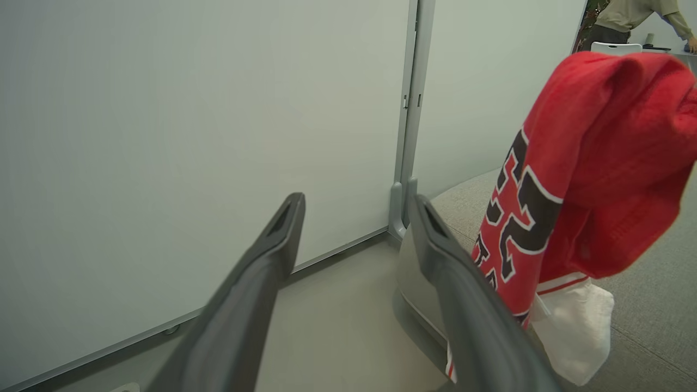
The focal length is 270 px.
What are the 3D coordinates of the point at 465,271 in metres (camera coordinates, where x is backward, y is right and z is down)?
(-0.071, 0.031, 0.023)

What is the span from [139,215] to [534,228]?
0.578 m

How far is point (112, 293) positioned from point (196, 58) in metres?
0.468

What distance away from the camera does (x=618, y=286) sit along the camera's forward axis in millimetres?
332

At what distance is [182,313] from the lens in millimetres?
587

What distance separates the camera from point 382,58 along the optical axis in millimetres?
630

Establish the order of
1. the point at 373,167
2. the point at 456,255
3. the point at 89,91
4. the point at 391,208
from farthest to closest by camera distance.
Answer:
the point at 391,208
the point at 373,167
the point at 89,91
the point at 456,255

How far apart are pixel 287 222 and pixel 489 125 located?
43.57 inches

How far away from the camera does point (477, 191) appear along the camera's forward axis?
553mm

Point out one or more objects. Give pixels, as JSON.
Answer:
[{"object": "person", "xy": [626, 17]}]

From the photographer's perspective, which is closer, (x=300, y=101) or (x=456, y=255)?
(x=456, y=255)

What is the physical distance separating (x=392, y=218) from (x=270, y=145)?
19.18 inches

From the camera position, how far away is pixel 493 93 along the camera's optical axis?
0.941m

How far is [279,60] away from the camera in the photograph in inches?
19.52

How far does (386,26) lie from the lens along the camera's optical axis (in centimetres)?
60.1

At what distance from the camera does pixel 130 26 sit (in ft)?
1.168

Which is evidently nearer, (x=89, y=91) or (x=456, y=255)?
(x=456, y=255)

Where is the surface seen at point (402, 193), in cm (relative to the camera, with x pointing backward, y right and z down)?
(-87.2, 17.2, 2.1)
